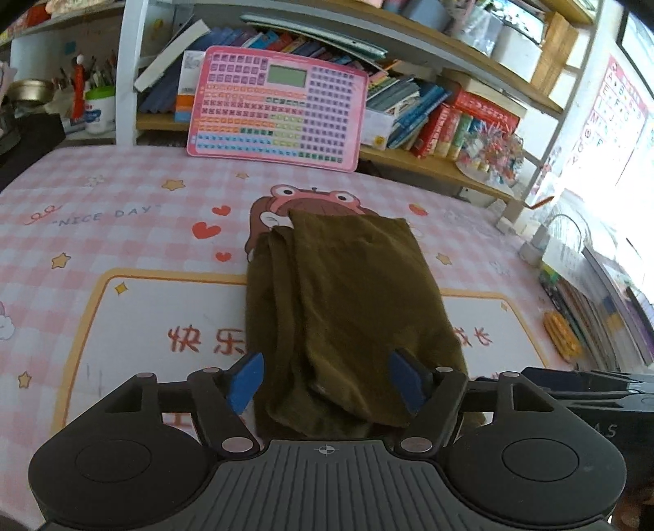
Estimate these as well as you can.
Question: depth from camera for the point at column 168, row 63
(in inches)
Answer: 14.6 inches.

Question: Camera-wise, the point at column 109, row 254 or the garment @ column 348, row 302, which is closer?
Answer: The garment @ column 348, row 302.

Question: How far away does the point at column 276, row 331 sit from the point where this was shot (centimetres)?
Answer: 21.1 centimetres.

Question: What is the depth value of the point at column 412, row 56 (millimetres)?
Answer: 571 millimetres.

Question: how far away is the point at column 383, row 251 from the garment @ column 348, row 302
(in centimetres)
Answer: 7.0 centimetres.

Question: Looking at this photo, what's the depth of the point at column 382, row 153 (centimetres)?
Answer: 58.9 centimetres.

